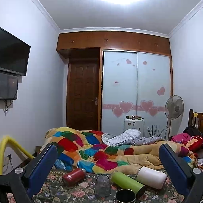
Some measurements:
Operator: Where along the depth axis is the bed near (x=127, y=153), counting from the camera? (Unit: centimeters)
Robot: 94 centimeters.
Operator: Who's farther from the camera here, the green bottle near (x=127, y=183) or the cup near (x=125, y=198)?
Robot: The green bottle.
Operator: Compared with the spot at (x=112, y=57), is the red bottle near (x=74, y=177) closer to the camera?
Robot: Yes.
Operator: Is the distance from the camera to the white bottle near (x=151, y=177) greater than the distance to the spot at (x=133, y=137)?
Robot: No.
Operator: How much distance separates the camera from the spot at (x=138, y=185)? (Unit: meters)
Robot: 0.38 meters.
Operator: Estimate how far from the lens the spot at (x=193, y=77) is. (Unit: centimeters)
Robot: 149 centimeters.
